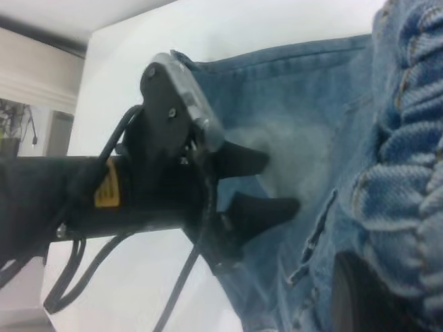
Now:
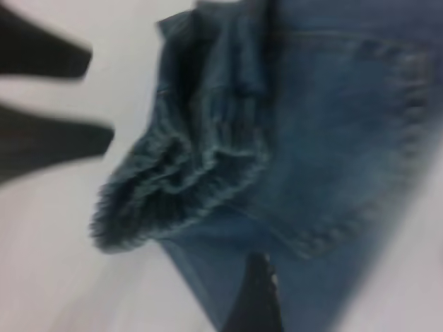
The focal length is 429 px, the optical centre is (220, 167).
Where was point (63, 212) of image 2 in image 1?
[132, 243]
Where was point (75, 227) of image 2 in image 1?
[142, 254]
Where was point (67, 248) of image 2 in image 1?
[135, 272]
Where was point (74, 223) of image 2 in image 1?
[140, 251]
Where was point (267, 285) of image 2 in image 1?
on the gripper
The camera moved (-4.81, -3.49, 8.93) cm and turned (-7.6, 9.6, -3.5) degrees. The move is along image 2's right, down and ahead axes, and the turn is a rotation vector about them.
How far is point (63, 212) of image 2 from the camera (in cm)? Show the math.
Same point in image 1: (132, 243)
Lens distortion: small
Without the rotation = (132, 243) rotated by (7.6, -9.6, 3.5) degrees = (52, 180)
Shift in y = 180 - 212 = -32 px
Pixels from centre = 180 - 167 = 13 px
Depth = (focal length * move down - pixels from centre * move ahead) / shift = (429 * (-3.49) - 13 * 8.93) / (-32) = (-1497.21 - 116.09) / (-32) = -1613.3 / (-32) = 50.4 cm
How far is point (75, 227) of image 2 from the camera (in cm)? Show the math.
Same point in image 1: (142, 254)
Lens distortion: small
Without the rotation = (142, 254) rotated by (7.6, -9.6, 3.5) degrees = (63, 191)
Shift in y = 191 - 227 = -36 px
Pixels from centre = 191 - 167 = 24 px
Depth = (focal length * move down - pixels from centre * move ahead) / shift = (429 * (-3.49) - 24 * 8.93) / (-36) = (-1497.21 - 214.32) / (-36) = -1711.53 / (-36) = 47.5 cm
